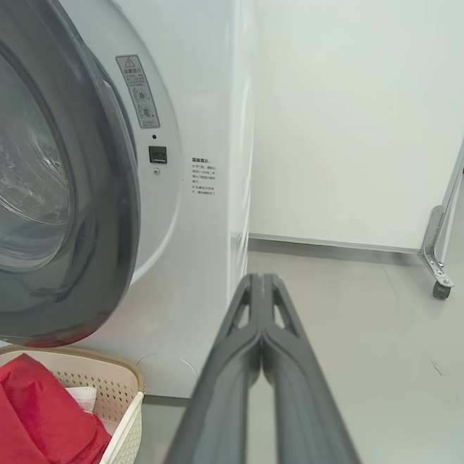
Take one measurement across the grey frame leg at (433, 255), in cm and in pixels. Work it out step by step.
Actual size ≈ 23.5 cm
Edge pixels: (430, 215), (438, 298)
Size in the image = √((438 - 430)² + (298 - 215)²) = 83 px
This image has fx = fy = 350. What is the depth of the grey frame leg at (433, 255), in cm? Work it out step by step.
Depth = focal length × actual size / size in the image = 350 × 23.5 / 83 = 99.1 cm
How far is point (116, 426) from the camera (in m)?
0.527
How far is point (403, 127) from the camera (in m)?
0.862
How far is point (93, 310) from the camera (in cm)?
35.6
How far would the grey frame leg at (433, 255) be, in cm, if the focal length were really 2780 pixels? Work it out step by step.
Depth = focal length × actual size / size in the image = 2780 × 23.5 / 83 = 787.1 cm
